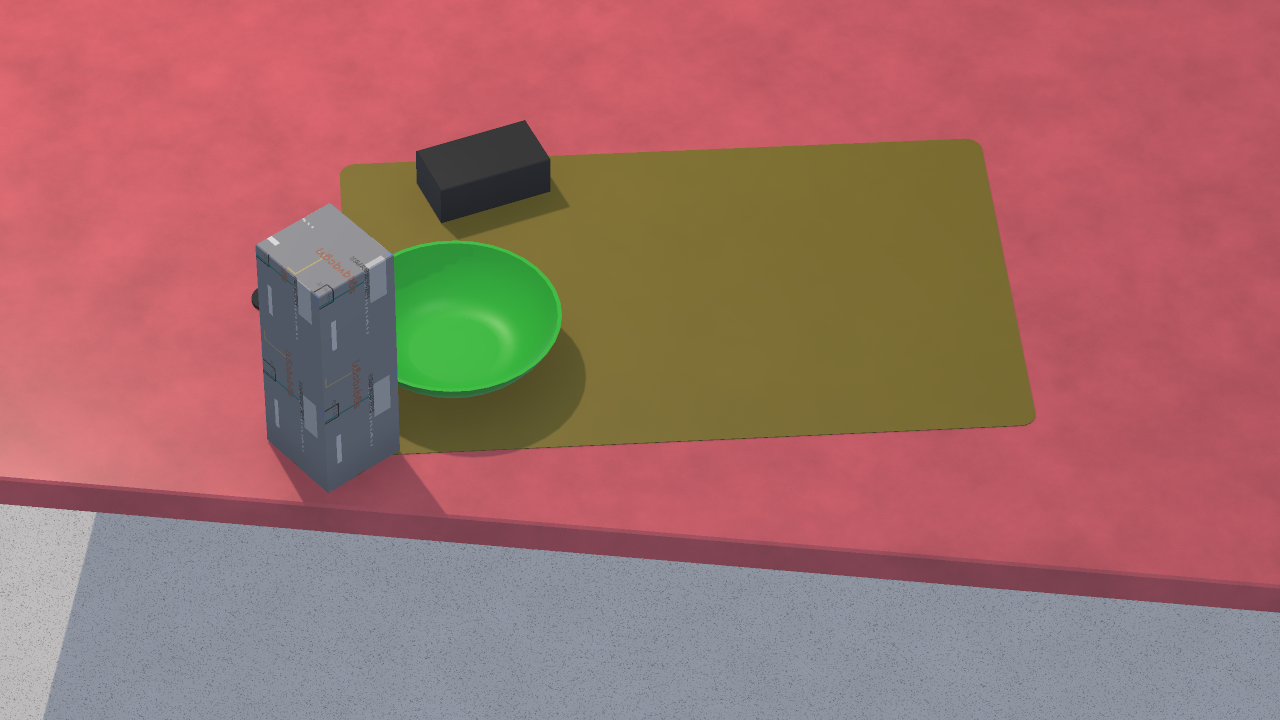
[request] What's the range from the camera to the box seen at (329, 346) (feet)? Return JSON.
[reply] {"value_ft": 10.1}
[request] What's the range from the camera to the bowl seen at (470, 318) (feet)? Return JSON.
[reply] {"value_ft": 10.8}
[request] So which is further, the spot at (436, 350) or the spot at (341, 543)? Return JSON.
[reply] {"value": "spot at (341, 543)"}
